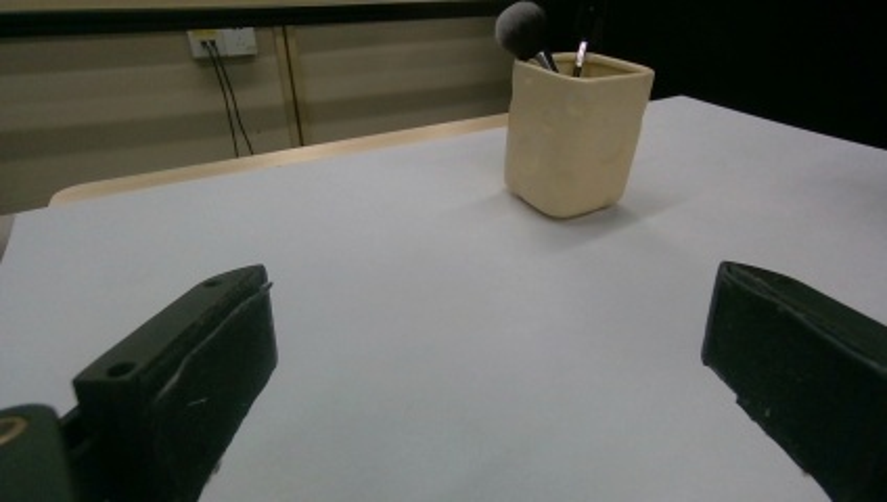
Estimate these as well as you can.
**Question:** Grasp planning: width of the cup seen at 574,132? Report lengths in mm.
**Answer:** approx. 95 mm

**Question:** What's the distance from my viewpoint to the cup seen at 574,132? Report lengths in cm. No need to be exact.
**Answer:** approx. 31 cm

